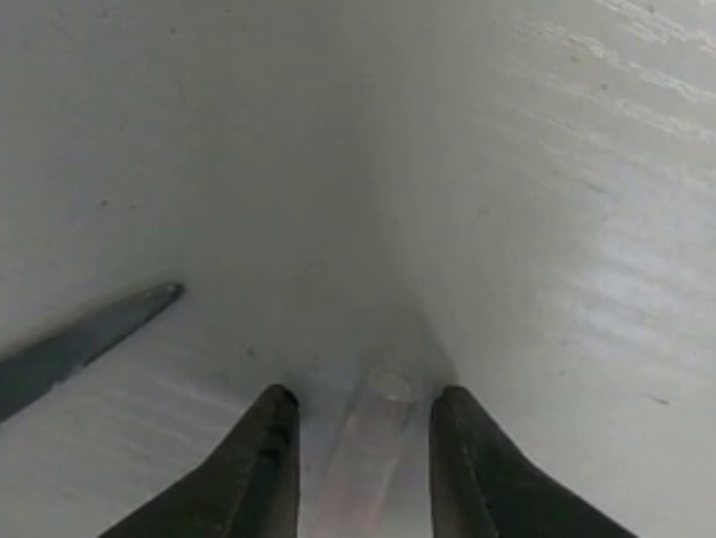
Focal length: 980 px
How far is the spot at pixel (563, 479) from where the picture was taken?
Estimated at 156 mm.

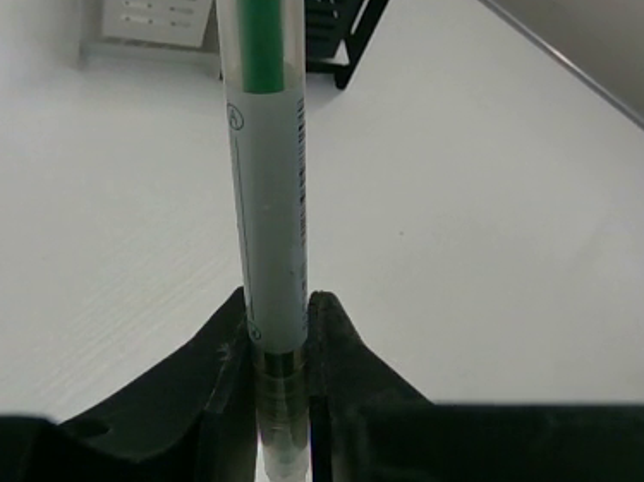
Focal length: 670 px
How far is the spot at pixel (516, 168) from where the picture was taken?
Estimated at 587 mm.

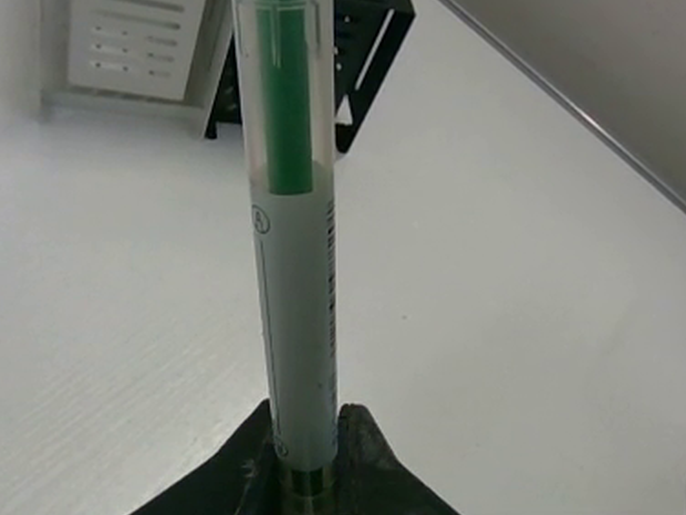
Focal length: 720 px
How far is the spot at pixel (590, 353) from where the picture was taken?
Estimated at 523 mm.

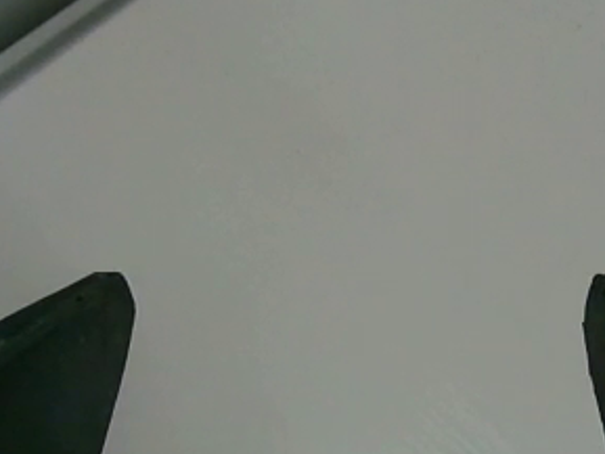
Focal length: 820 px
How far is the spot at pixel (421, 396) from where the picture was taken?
Estimated at 429 mm.

